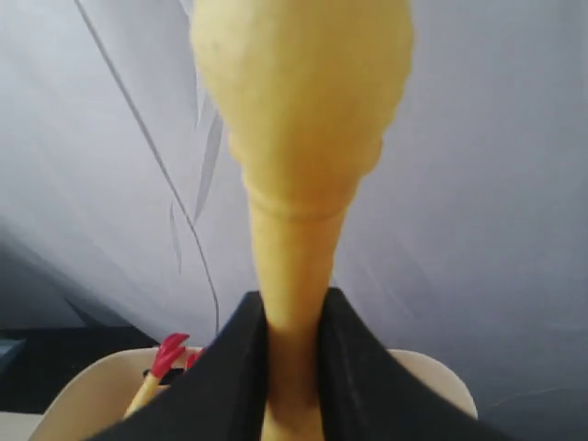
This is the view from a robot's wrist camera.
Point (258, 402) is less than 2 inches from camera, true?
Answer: no
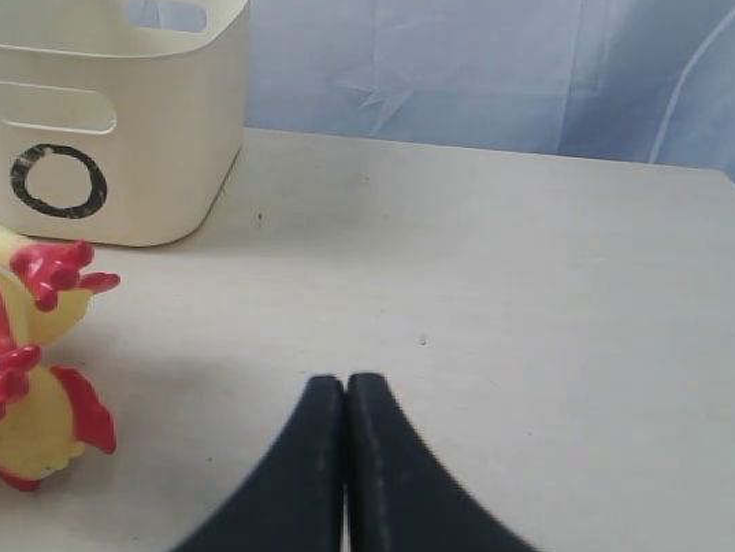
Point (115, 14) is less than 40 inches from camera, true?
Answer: yes
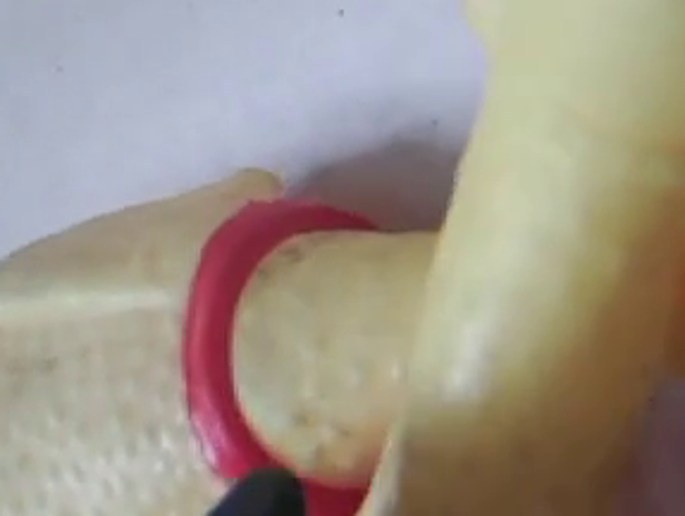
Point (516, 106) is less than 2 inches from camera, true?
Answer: no
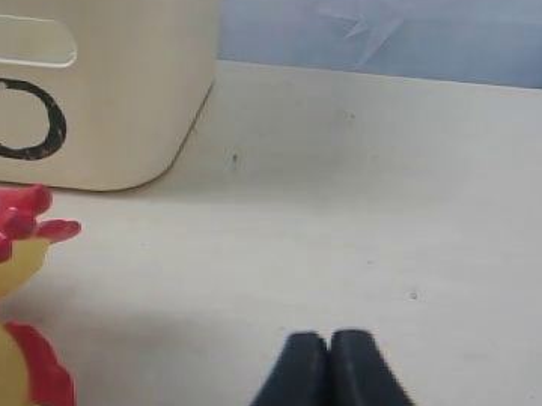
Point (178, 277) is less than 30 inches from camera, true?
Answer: yes
